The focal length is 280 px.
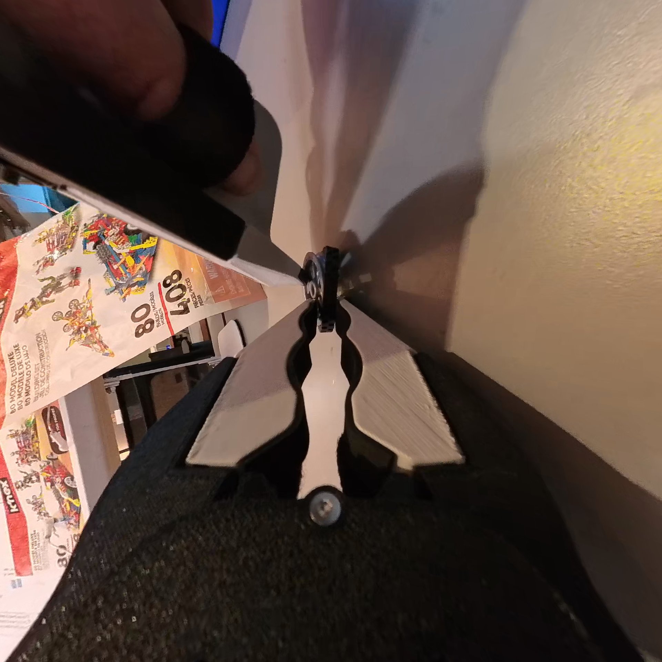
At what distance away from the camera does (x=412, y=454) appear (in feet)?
0.211

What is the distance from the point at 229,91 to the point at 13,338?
340 mm

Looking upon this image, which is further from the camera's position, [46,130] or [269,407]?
[269,407]

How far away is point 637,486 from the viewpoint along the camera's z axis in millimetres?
66

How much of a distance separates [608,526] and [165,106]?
0.151 meters

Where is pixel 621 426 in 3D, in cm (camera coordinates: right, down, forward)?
(6.9, 2.3, 6.6)

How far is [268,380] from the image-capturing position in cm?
8.5

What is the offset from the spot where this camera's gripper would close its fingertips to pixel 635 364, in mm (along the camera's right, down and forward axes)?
(68, 23, -89)

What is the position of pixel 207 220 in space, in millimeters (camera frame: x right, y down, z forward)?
(-36, -32, 82)

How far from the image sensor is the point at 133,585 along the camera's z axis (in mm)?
42

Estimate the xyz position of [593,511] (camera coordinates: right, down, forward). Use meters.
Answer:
(0.070, 0.048, 0.074)

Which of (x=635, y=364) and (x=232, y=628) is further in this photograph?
(x=635, y=364)

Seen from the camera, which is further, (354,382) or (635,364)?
(354,382)

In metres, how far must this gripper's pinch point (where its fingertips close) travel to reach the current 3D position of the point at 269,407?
0.086

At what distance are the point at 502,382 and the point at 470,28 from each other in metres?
0.102

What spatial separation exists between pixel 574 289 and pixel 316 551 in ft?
0.268

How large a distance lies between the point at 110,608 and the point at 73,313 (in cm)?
31.3

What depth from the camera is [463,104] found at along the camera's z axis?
0.082m

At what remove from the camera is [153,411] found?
122.8cm

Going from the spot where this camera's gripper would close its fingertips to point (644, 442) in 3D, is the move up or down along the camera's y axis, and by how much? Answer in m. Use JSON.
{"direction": "down", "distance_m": 0.041}

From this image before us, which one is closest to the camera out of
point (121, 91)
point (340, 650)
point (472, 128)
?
point (340, 650)

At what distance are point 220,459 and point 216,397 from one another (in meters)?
0.020

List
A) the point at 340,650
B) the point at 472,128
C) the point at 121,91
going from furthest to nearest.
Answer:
the point at 472,128
the point at 121,91
the point at 340,650

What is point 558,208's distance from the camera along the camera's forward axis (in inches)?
2.69

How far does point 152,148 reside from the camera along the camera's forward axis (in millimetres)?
68

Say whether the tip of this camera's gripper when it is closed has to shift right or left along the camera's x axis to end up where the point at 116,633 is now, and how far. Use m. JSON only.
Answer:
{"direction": "left", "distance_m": 0.030}

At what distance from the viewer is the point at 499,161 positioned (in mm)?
77
